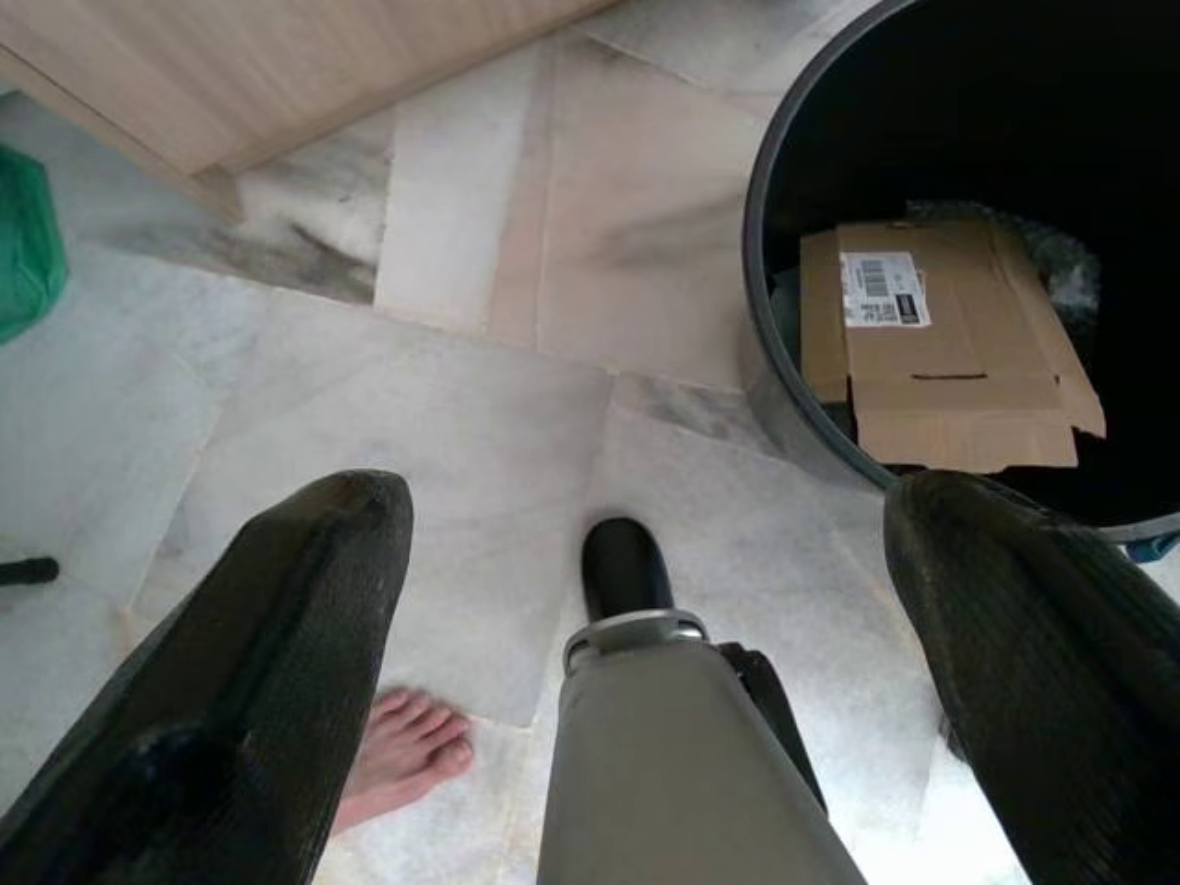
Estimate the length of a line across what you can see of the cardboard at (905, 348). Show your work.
True size ≈ 15.4 cm
Edge pixels: (802, 353), (1071, 342)
Size in pixels = √((1071 - 802)² + (353 - 342)²) = 269 px
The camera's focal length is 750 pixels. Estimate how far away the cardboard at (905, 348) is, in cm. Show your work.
Distance = focal length · true size / size in pixels = 750 · 15.4 / 269 = 42.9 cm
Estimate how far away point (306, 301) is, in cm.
67.9
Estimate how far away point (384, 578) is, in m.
0.091
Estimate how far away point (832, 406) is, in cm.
43.0
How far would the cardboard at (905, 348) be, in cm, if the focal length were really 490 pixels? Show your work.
Distance = focal length · true size / size in pixels = 490 · 15.4 / 269 = 28.1 cm
